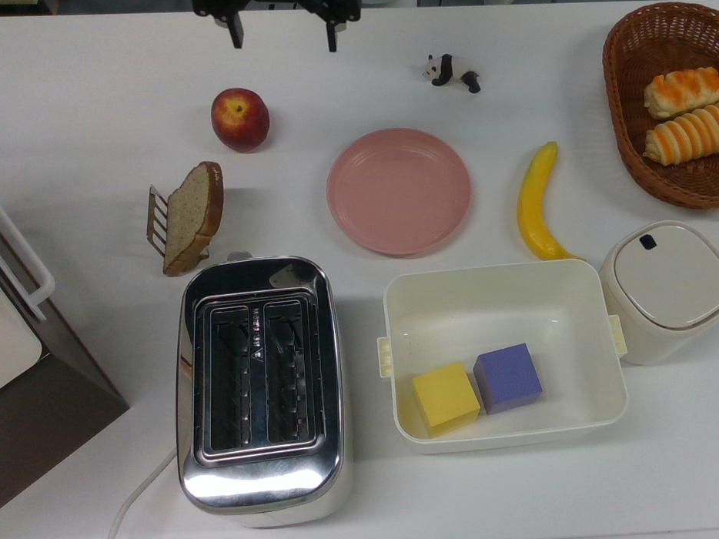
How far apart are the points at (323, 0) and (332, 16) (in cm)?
2.2
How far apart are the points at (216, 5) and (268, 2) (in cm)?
5.1
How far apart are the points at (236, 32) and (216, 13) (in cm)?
2.6
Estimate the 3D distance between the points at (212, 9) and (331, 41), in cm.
11.1
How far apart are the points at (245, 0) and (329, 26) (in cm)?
7.9
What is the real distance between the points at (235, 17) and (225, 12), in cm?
2.7
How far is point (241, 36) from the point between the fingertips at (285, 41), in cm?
4.3
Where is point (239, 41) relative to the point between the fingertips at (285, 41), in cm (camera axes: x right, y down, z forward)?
-4.3, 0.2, -0.9
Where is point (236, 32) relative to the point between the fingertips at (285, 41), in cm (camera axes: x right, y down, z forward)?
-4.2, -0.1, -2.4
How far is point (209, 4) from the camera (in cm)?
62.8
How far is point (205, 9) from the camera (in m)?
0.63
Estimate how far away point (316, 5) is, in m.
0.62
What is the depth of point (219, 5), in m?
0.63
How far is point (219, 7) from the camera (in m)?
0.63
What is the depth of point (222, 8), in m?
0.62
